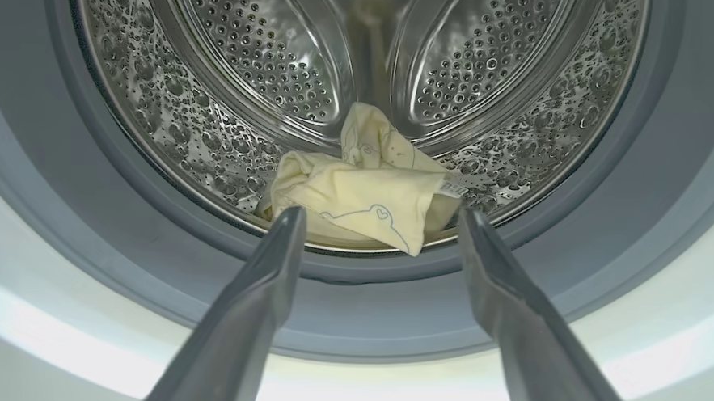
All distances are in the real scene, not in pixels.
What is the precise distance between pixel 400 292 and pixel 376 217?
0.064m

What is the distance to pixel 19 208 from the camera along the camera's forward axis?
7.33 inches

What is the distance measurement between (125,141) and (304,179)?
0.413 feet

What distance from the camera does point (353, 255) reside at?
1.014 ft

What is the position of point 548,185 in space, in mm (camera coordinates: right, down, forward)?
(122, -9, 248)

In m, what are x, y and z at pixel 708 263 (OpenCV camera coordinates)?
(0.171, 0.031, 0.183)

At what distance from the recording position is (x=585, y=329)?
232 mm

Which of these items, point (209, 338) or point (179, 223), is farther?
point (179, 223)

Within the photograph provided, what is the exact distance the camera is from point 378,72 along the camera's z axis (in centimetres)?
44.1

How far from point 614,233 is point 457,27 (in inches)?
11.65

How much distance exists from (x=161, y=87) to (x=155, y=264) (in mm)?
137

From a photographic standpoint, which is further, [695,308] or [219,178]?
[219,178]

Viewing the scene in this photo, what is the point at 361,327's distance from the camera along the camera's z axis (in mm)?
259

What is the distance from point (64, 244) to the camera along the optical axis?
0.203 metres

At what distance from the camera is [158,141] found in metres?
0.275

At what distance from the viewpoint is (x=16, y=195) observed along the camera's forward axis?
0.590ft

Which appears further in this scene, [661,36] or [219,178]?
[219,178]

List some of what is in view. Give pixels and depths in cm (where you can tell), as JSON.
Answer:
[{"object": "steel drum", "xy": [252, 42]}, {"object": "cream garment", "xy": [365, 192], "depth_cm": 31.1}, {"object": "grey gasket", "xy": [27, 123], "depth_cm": 17.0}]
